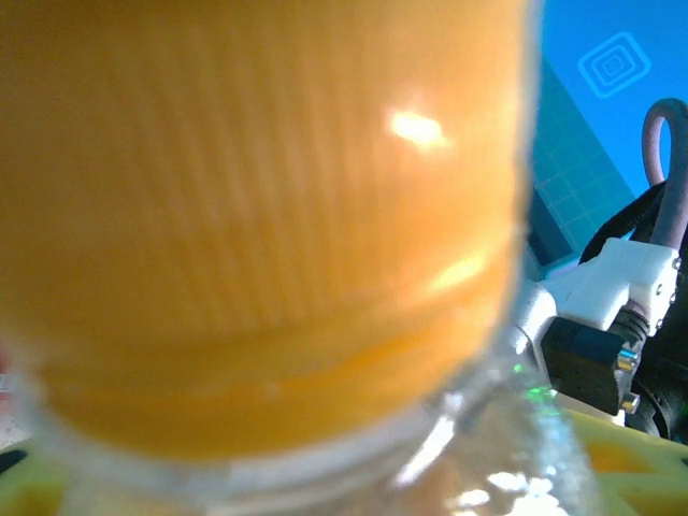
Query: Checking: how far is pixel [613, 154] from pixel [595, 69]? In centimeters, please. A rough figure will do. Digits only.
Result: 13
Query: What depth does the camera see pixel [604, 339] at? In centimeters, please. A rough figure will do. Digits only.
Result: 10
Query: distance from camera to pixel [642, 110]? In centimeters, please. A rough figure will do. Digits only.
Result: 59
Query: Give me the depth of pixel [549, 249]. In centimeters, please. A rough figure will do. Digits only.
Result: 68
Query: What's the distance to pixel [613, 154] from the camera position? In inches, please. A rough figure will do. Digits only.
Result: 24
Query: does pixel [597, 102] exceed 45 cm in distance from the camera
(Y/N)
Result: Y
